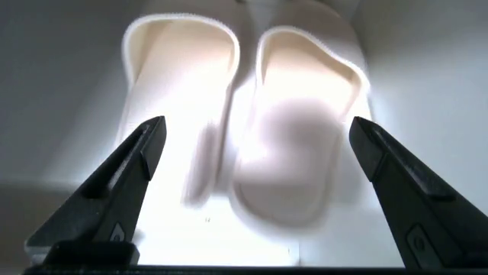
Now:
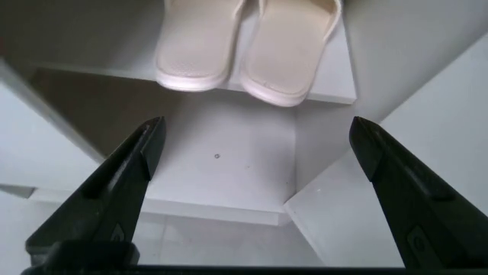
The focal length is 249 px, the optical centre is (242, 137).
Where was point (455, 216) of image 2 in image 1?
on the gripper
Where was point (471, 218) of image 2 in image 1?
on the gripper
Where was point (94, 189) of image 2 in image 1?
on the gripper
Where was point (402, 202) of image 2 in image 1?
on the gripper
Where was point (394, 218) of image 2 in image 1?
on the gripper
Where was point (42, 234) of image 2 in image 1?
on the gripper
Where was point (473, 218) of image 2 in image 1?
on the gripper
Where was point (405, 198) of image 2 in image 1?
on the gripper
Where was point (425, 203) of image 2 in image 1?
on the gripper
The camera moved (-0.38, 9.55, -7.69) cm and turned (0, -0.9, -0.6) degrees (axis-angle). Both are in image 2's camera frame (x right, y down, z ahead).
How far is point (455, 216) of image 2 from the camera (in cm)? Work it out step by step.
In image 1: it moves with the camera, so can't triangulate
Depth ≈ 7.0 cm
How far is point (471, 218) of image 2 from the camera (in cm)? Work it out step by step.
In image 1: it moves with the camera, so can't triangulate
Depth ≈ 6.9 cm
